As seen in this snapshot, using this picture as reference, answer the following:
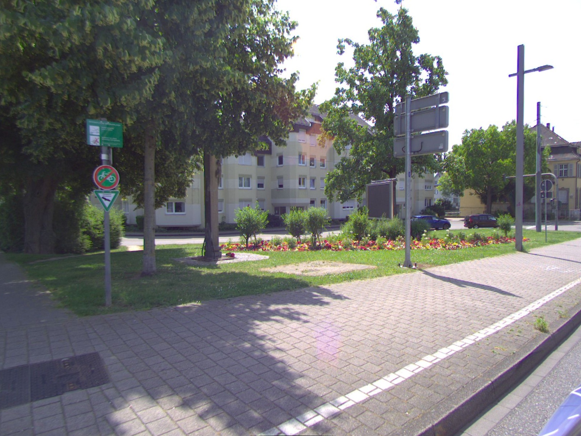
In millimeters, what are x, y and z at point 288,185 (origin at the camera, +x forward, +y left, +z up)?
(43410, 207, 3767)

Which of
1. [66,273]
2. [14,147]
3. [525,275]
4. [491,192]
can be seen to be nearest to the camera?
[66,273]

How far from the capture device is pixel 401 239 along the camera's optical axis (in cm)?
1527

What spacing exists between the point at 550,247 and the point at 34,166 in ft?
63.0

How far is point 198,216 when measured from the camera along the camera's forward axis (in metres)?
39.8

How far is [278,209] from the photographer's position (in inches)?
1967

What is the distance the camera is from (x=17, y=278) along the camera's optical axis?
6.92 metres

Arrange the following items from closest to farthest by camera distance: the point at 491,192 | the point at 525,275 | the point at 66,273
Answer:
the point at 66,273 < the point at 525,275 < the point at 491,192

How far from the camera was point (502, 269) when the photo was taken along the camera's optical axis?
342 inches

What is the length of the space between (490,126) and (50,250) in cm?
5630

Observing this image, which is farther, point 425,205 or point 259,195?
point 425,205

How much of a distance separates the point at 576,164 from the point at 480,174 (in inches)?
632

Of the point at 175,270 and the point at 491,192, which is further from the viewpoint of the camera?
the point at 491,192

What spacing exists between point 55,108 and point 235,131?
3347 millimetres

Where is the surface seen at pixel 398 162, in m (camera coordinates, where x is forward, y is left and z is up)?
(23.16, -6.97, 3.46)

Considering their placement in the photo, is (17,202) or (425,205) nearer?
(17,202)

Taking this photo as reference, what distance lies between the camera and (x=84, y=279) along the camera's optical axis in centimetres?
662

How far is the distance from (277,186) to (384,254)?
34463mm

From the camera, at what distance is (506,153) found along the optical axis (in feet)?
159

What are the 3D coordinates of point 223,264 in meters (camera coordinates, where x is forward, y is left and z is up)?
(9.38, 1.73, -1.16)

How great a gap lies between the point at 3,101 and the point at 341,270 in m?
6.85

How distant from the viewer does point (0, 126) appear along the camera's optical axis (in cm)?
1051

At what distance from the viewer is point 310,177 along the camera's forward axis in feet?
147
